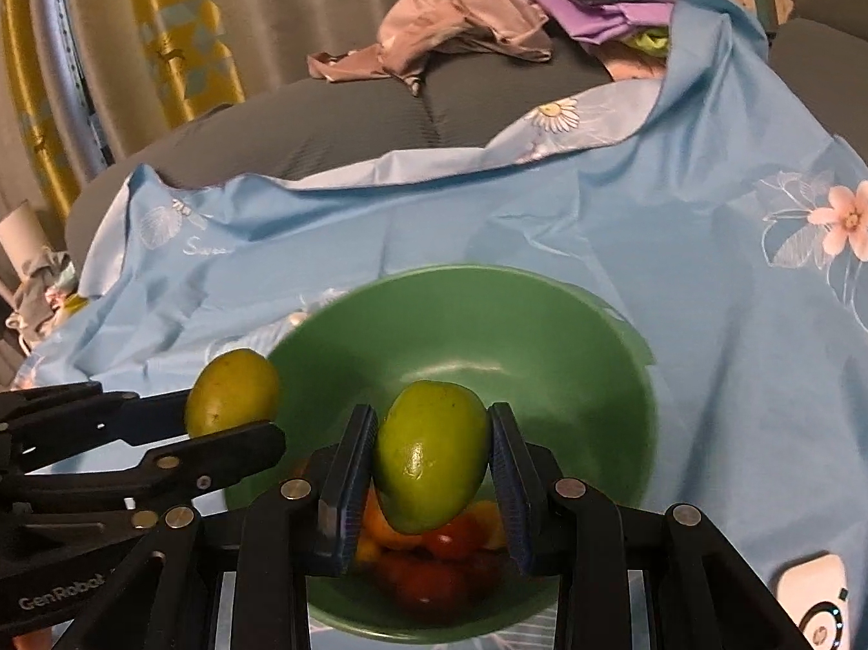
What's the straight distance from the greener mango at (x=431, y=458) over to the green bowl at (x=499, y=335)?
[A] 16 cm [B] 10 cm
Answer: A
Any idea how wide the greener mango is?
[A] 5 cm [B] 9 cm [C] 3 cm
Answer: C
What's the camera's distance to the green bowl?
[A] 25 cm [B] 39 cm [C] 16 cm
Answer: A
